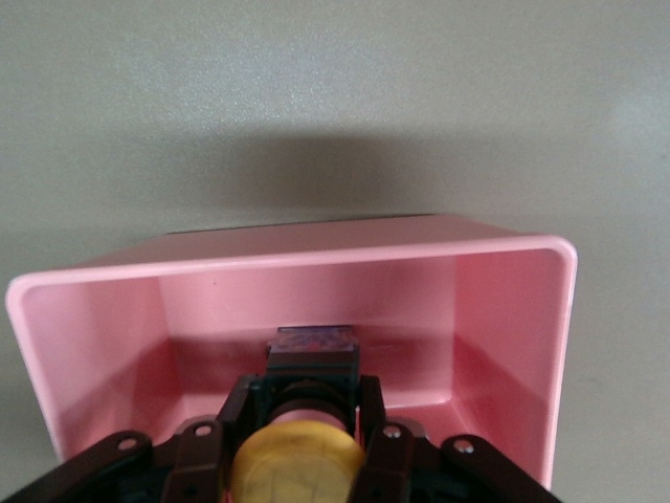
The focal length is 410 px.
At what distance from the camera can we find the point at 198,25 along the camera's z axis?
0.148m

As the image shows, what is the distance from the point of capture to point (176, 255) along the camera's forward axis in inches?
4.57

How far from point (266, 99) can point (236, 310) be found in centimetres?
8.9

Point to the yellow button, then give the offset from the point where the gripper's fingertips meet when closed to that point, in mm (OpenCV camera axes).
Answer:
[292, 465], offset (-1, -6, -62)

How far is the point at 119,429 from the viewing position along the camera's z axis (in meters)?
0.136

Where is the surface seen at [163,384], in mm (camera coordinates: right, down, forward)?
(-73, 55, 170)

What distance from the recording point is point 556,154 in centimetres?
17.0

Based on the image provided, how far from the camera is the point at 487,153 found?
167 millimetres

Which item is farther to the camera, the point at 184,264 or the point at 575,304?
the point at 575,304

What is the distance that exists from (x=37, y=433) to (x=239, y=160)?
0.525ft

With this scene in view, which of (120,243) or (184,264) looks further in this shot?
(120,243)

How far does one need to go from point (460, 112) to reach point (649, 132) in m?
0.083

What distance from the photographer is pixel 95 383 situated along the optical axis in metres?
0.124

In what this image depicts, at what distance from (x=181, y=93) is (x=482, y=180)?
0.125 m

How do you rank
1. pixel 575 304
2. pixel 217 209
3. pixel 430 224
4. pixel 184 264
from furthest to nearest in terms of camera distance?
pixel 575 304
pixel 217 209
pixel 430 224
pixel 184 264

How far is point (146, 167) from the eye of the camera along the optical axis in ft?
0.524

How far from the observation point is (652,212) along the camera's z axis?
18.0 cm

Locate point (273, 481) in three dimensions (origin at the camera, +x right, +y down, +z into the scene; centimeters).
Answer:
(-1.6, 5.7, 10.1)
